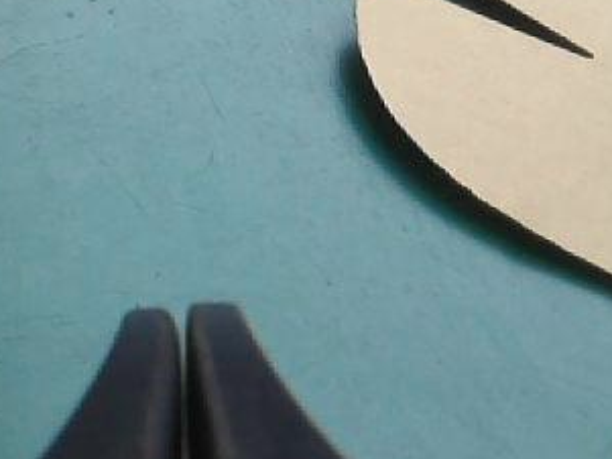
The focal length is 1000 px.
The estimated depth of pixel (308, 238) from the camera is 34.1 cm.
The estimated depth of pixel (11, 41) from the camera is 37.1 cm.
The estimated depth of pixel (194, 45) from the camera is 38.8 cm.
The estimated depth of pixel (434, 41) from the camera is 41.3 cm.
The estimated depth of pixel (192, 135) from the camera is 36.0 cm.
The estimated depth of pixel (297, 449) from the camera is 8.7 cm.
